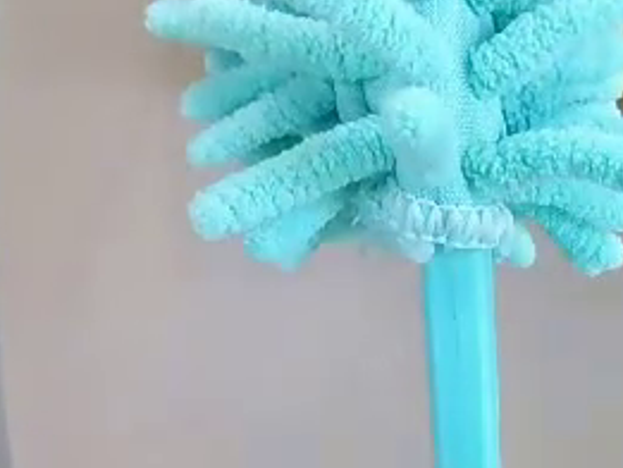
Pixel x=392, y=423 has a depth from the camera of 65.2 cm.
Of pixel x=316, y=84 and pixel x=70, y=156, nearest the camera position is pixel x=316, y=84.
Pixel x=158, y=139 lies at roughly 62.2 cm from the camera.
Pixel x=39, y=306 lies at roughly 57.9 cm from the camera.
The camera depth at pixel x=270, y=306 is 63.3 cm.
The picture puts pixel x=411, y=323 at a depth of 66.7 cm.
